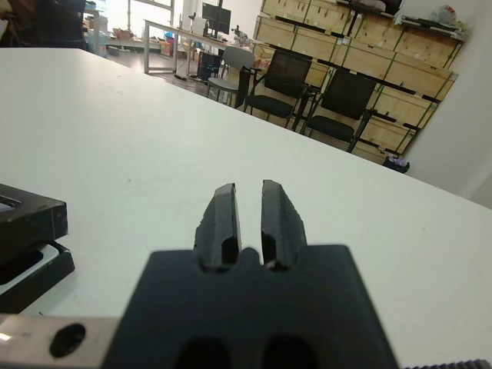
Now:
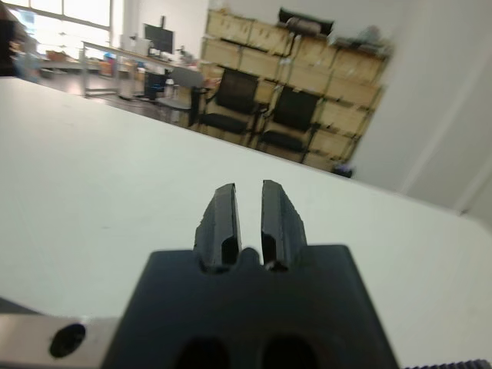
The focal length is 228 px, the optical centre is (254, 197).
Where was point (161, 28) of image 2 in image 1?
[219, 7]
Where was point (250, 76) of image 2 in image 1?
[302, 57]
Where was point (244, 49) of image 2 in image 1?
[299, 29]
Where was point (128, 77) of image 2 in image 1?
[185, 57]
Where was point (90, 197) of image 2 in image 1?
[124, 152]
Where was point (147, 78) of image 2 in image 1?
[202, 58]
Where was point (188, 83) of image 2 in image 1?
[238, 63]
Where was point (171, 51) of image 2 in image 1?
[227, 31]
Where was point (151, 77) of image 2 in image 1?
[205, 57]
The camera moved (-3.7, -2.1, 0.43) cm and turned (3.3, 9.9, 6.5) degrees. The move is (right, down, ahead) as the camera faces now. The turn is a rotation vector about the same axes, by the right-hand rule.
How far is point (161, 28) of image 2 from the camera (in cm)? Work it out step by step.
In image 1: (219, 7)
Lens distortion: small
Corrected for the turn = (219, 7) rotated by (-3.3, -9.9, -6.5) degrees = (159, 27)
Shift in x = 159 − 161 = -2 px, too small to triangulate
Estimated depth ≈ 353.3 cm
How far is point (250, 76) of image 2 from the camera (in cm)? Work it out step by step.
In image 1: (302, 57)
Lens distortion: small
Corrected for the turn = (302, 57) rotated by (-3.3, -9.9, -6.5) degrees = (247, 74)
Shift in x = 247 − 250 = -3 px, too small to triangulate
Estimated depth ≈ 271.9 cm
